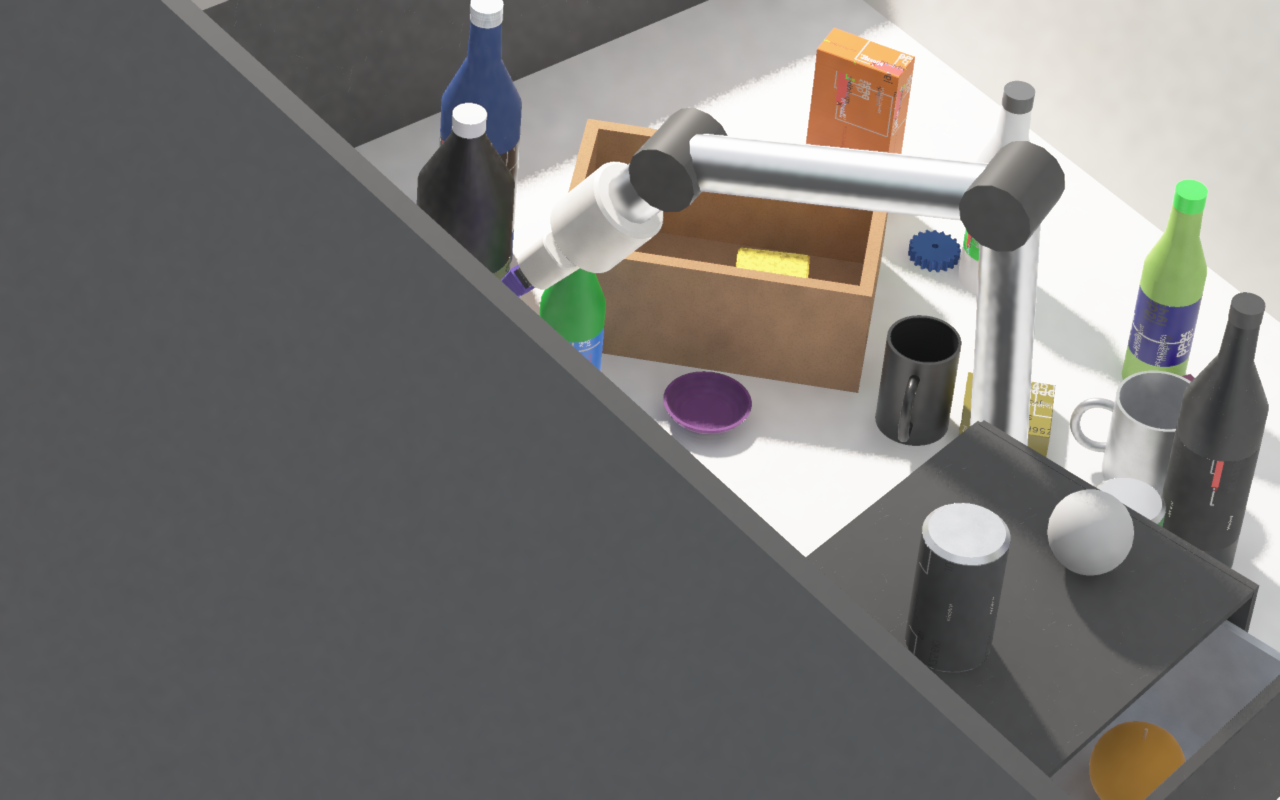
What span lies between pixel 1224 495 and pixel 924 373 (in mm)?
305

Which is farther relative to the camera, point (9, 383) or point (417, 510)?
point (9, 383)

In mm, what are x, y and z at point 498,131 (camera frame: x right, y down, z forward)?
(-133, -252, 3731)

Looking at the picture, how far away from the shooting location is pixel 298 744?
11.548 feet

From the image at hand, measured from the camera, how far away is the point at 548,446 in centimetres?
294.5

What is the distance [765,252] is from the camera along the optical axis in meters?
3.852

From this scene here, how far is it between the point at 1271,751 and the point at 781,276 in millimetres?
800

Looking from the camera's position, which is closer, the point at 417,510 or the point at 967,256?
the point at 417,510

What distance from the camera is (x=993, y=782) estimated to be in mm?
2632

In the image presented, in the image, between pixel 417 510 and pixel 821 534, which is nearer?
pixel 417 510

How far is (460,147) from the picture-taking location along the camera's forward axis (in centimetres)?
354.0

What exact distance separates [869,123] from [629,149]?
0.781 ft

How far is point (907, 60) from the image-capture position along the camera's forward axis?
3855 mm

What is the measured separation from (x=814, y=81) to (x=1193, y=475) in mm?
614

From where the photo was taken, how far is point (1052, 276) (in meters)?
3.910

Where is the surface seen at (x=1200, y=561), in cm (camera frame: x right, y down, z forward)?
(44.0, 12.7, 312.7)

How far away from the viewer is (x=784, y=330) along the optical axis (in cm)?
372.5
